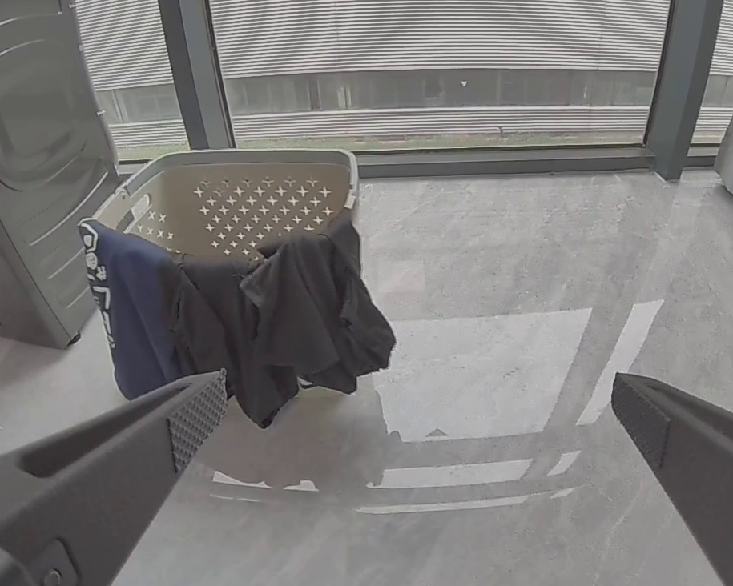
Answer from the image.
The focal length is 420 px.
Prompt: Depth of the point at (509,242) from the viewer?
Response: 99.8cm

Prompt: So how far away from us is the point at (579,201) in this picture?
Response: 109.4cm

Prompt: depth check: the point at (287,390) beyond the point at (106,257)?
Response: yes

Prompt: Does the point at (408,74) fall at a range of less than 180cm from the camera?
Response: yes

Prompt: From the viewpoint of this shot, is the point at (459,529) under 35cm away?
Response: no

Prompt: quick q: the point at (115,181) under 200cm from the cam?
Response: yes

